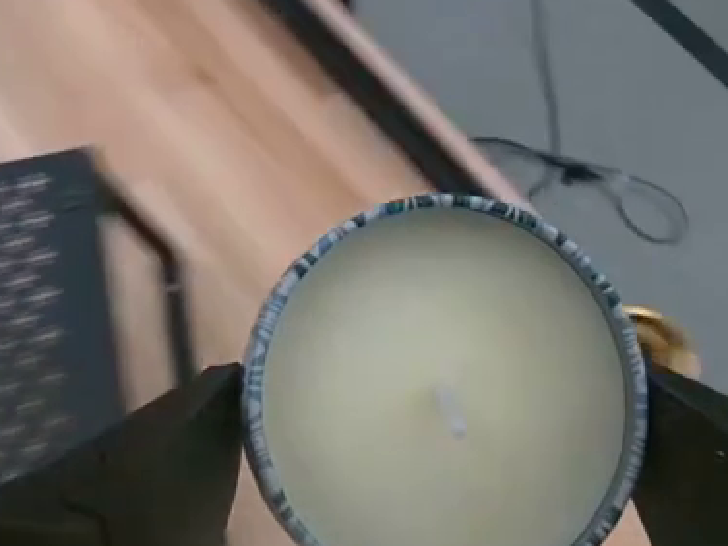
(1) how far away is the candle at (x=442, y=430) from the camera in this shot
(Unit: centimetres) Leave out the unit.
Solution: 9.9
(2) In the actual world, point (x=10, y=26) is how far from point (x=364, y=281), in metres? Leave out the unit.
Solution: 0.446
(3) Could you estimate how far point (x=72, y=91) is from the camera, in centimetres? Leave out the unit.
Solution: 41.9
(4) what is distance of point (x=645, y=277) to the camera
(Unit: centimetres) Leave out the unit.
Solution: 126.5
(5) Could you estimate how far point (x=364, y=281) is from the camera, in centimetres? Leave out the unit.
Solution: 10.2
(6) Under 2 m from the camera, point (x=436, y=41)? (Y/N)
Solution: Y.
